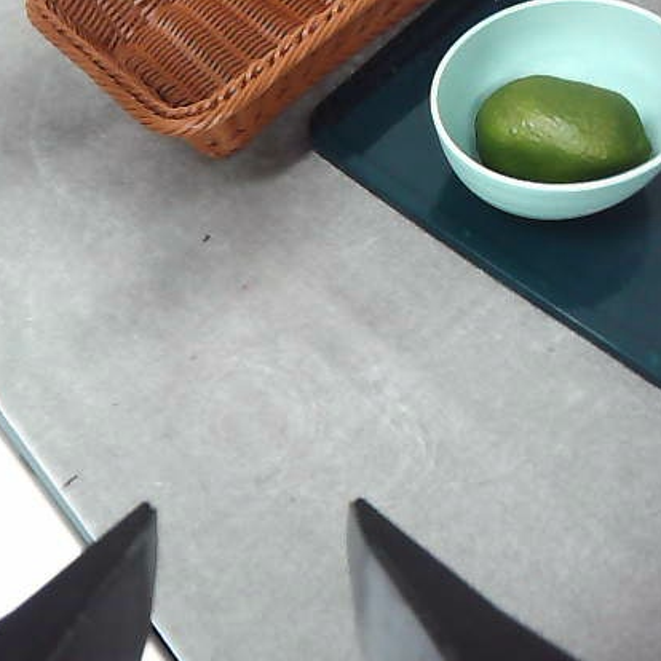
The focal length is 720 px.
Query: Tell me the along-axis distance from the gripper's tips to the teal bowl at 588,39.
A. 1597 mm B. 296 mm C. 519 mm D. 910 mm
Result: B.
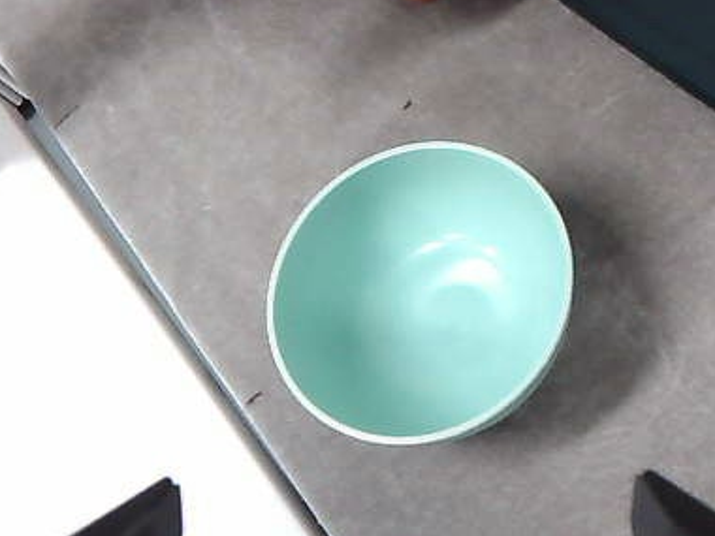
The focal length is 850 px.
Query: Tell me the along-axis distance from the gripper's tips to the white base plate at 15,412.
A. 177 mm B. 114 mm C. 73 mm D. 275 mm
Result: D.
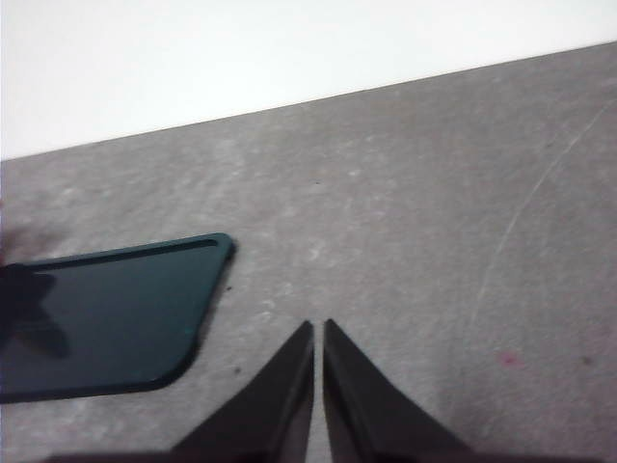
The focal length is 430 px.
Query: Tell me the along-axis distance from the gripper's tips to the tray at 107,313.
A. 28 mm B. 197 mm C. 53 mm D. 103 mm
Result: B.
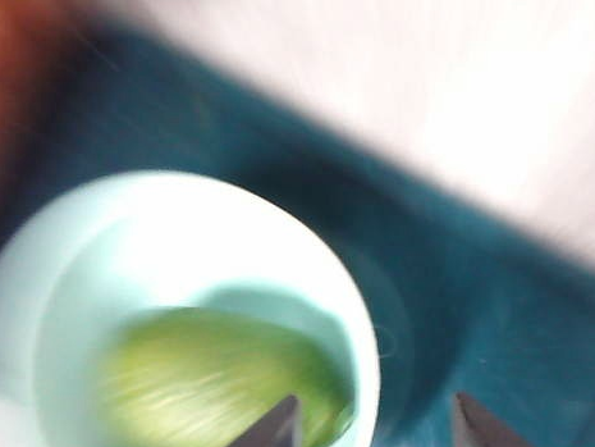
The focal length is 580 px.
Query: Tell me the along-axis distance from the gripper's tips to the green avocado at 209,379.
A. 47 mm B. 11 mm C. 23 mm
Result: A.
